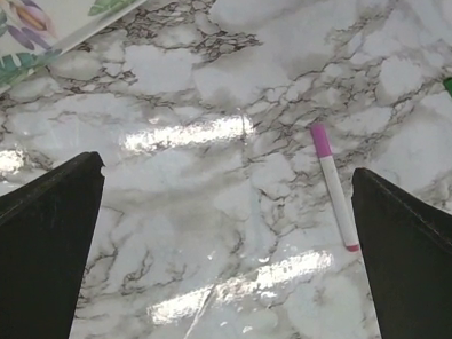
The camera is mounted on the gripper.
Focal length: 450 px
Is the pink-magenta cap at 317,129 more or less of a hazard to an arm working on the right side of the view than to one on the left?
more
To tap the pink-magenta cap at 317,129 on the edge farthest from the gripper, which edge should the gripper aim for, left or right as seen by the camera?
right
